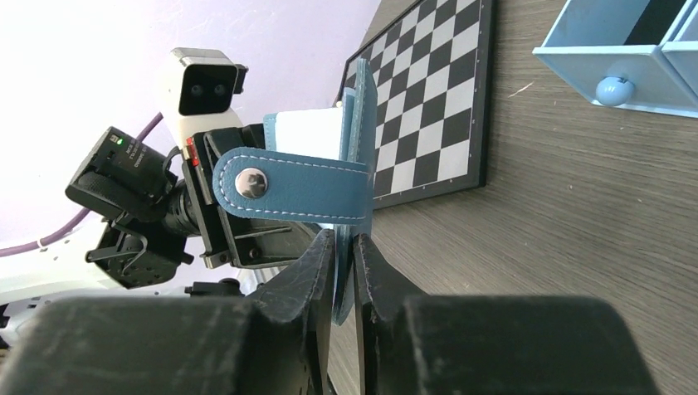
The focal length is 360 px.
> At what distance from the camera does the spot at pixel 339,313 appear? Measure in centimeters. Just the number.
13.4
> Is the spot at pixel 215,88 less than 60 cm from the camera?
yes
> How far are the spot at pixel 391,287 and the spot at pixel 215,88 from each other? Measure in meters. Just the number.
0.228
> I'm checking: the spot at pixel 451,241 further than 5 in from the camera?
yes
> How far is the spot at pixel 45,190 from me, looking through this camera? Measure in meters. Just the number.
0.629
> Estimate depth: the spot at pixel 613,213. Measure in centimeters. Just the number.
23.1
